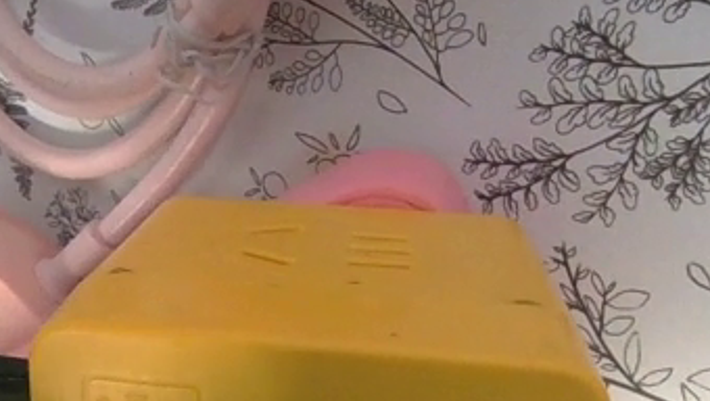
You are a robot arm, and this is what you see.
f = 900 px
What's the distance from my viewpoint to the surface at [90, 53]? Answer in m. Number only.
0.207
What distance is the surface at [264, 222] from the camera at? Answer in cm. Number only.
12.6
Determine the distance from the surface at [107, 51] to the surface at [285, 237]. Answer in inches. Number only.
4.1
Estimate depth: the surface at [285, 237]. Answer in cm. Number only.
12.0
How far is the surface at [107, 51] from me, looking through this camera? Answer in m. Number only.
0.205
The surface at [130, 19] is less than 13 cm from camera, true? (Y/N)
N
